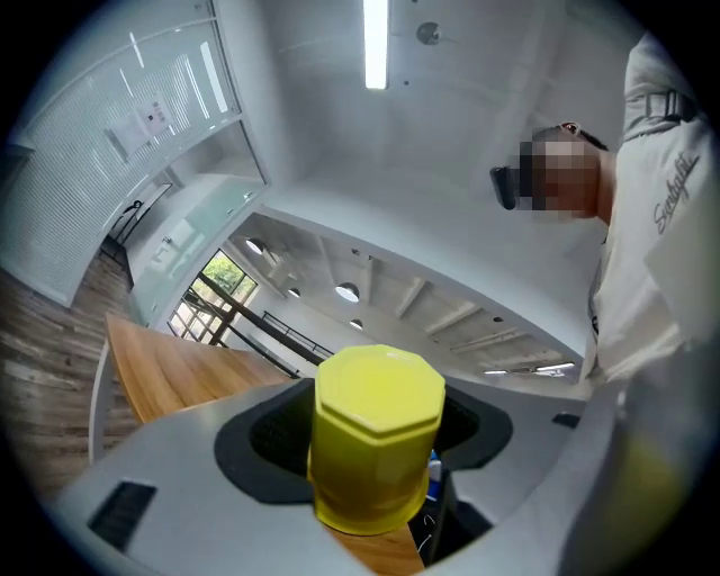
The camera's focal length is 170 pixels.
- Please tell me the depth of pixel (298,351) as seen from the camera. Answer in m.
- Close to 1.28 metres.
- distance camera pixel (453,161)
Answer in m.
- It's roughly 1.83 metres from the lens.
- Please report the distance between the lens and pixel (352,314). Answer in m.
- It's about 7.29 metres away.
